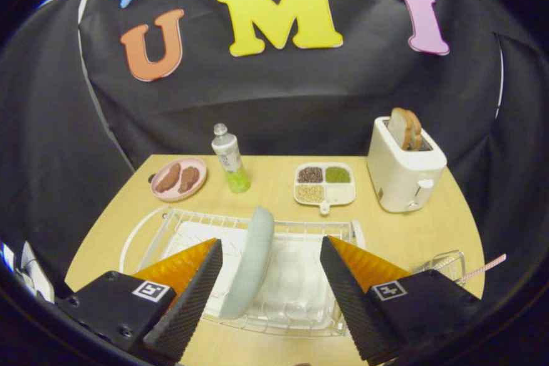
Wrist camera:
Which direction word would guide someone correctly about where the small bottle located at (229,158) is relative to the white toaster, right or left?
Left
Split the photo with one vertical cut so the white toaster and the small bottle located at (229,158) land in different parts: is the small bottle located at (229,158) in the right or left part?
Left
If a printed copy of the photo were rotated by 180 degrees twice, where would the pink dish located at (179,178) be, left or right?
Left
